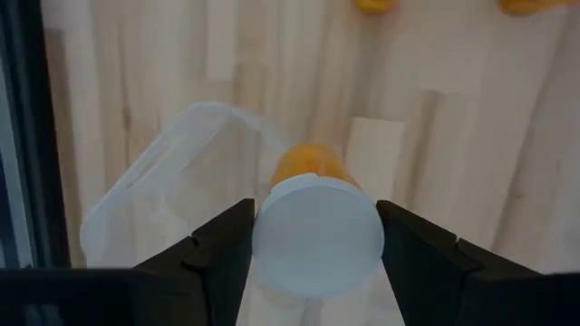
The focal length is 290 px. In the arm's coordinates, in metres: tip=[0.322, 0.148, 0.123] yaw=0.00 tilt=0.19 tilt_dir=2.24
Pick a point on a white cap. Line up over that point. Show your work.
White cap: pixel (319, 234)
Spot straight below the gripper: (319, 217)
Error right in the image ≈ 0.000 m
Error up in the image ≈ 0.001 m
Image right, in the arm's axes = (cos(yaw), sin(yaw)) = (cos(0.00), sin(0.00)) = (1.000, 0.000)
Image up, in the arm's axes = (-sin(yaw), cos(yaw)) = (0.000, 1.000)
Move = error right × image right + error up × image up = 0.000 × (1.000, 0.000) + 0.001 × (0.000, 1.000) = (0.000, 0.001) m
New position = tip + move = (0.322, 0.148) + (0.000, 0.001) = (0.322, 0.149) m
Distance to move = √(0.000² + 0.001²) = 0.001 m
Lined up before moving (within 0.02 m)? 0.001 < 0.02, so yes
